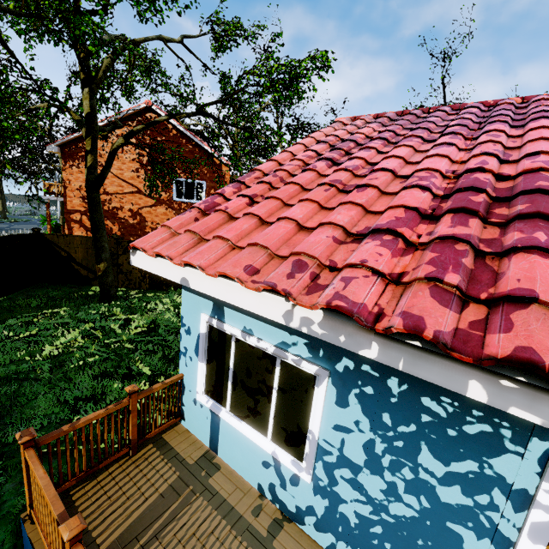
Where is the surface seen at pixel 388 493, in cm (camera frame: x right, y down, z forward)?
(106, 205, 256)

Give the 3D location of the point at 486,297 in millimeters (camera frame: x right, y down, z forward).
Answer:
(1376, 147, 1779)

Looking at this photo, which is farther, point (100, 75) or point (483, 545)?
point (100, 75)

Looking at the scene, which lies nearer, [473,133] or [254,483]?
[254,483]

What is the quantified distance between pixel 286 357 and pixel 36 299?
12.8m

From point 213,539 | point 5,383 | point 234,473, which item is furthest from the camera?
point 5,383

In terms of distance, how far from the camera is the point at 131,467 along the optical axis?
376cm

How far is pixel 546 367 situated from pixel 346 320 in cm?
103

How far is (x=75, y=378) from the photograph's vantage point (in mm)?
6816

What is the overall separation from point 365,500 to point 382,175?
3.63 m

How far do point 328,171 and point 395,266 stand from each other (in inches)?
102

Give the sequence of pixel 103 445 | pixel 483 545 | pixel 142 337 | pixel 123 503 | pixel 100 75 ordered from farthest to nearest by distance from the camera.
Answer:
pixel 100 75
pixel 142 337
pixel 103 445
pixel 123 503
pixel 483 545

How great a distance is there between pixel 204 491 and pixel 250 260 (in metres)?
3.16

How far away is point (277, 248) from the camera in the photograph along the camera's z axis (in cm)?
278

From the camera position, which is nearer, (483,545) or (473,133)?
(483,545)

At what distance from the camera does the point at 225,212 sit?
3721 mm

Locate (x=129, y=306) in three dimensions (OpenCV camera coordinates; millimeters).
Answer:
(-5702, 1269, 10828)

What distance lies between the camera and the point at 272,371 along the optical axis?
3.29 m

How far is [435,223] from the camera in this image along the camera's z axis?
2.59m

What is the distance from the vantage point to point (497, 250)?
2096 millimetres

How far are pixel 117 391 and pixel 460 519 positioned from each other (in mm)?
6441

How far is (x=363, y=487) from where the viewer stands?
2709 millimetres

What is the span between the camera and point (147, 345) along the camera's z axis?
859 cm
